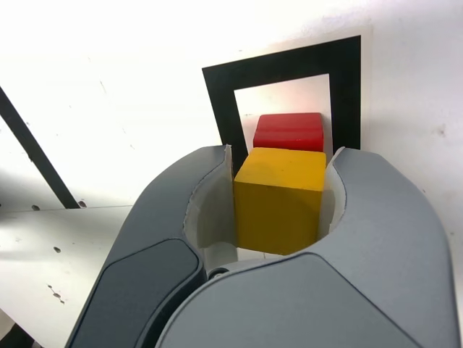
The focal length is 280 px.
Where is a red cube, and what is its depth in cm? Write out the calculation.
Pixel: (280, 130)
Edges: (255, 132), (323, 132)
Apparent size = 323 - 255 = 68 px
Real size ~ 3.8 cm
Distance from the camera = focal length * real size / apparent size = 280 * 3.8 / 68 = 15.6 cm
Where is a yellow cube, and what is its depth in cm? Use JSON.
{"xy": [283, 213], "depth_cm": 11.9}
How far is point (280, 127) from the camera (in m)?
0.17
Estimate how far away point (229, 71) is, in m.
0.18
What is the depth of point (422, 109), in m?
0.17
